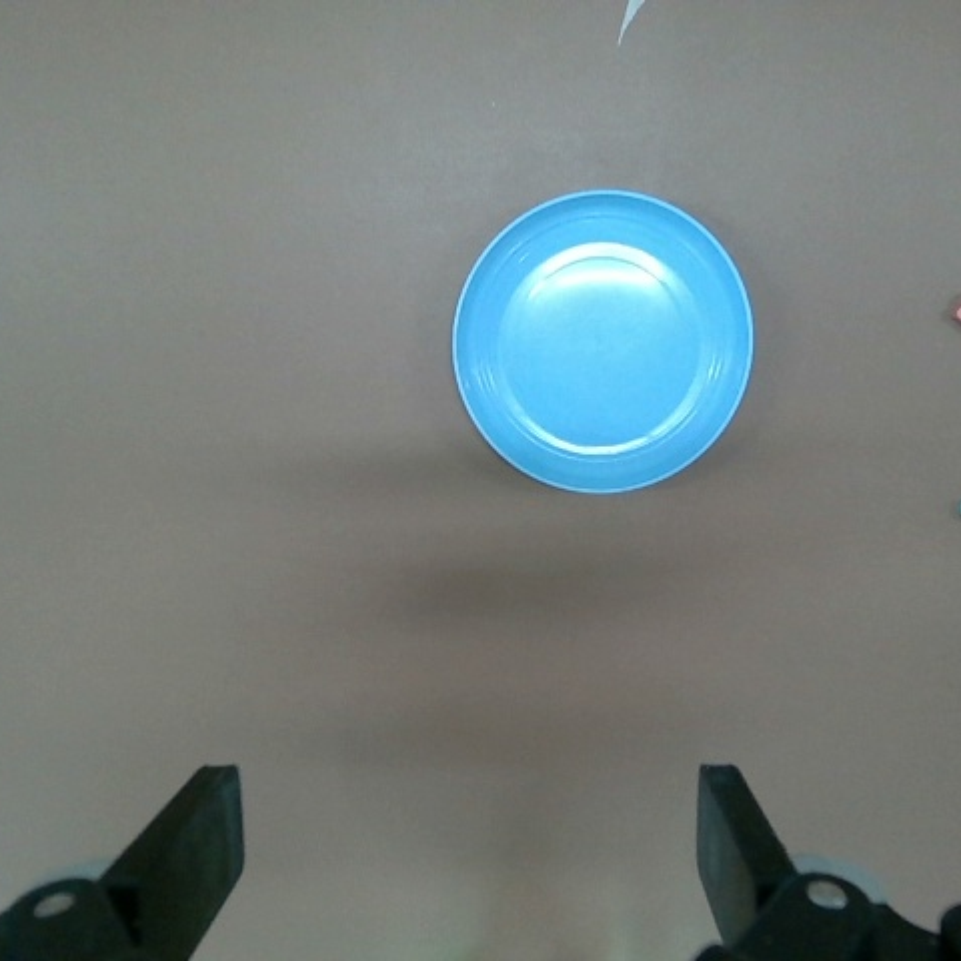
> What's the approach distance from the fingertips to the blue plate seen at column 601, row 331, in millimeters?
376 millimeters
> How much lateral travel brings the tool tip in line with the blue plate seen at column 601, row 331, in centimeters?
6.4 centimeters right
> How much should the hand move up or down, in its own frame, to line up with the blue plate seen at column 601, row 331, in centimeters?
13.7 centimeters up
